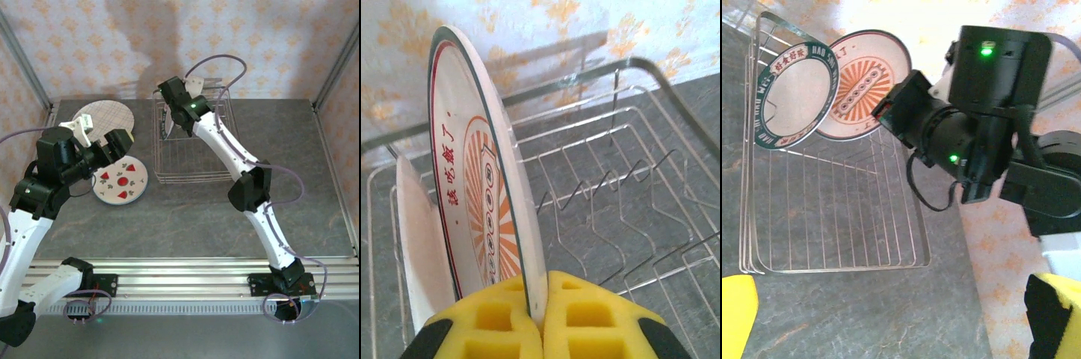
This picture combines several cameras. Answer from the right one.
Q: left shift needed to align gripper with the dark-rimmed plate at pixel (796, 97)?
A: Yes
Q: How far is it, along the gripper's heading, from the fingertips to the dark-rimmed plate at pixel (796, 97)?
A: 38.6 centimetres
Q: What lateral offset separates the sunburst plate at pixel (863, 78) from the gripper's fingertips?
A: Left 4.0 centimetres
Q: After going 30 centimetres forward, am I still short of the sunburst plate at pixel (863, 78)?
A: Yes
